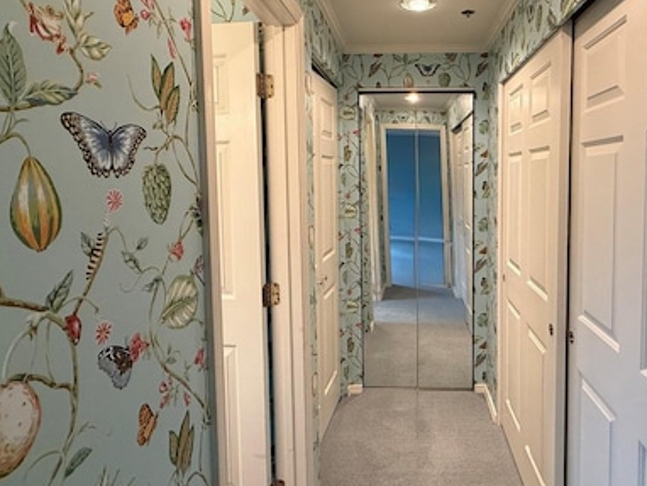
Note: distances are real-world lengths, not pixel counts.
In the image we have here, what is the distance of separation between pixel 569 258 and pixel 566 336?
0.94 feet

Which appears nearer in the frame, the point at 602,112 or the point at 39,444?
the point at 39,444

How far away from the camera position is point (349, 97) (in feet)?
9.25

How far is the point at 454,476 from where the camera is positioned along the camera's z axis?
7.15 ft

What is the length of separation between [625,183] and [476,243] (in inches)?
71.6

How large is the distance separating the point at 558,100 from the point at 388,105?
5.59ft

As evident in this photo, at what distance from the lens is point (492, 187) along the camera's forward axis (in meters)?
2.61

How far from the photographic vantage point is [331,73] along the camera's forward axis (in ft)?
8.02

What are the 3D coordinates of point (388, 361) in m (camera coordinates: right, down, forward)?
(0.52, 0.86, 3.27)

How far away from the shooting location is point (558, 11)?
132 centimetres

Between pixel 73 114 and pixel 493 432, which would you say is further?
pixel 493 432

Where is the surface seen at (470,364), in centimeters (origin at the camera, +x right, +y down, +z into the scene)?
(108, 87, 308)

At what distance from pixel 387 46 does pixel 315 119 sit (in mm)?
918

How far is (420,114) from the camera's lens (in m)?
2.99

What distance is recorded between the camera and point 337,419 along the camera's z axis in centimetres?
282

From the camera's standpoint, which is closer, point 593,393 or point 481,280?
point 593,393

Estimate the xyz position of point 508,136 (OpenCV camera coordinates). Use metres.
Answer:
(1.02, -0.58, 2.18)

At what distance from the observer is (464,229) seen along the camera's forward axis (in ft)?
9.91

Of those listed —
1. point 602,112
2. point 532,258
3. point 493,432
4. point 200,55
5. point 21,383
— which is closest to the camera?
point 21,383

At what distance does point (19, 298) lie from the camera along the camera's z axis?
0.58 m

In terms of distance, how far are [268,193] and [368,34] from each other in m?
1.41

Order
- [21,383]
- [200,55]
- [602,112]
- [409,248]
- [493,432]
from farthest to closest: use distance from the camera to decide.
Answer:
[409,248]
[493,432]
[602,112]
[200,55]
[21,383]

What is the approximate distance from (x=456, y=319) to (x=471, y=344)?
21cm
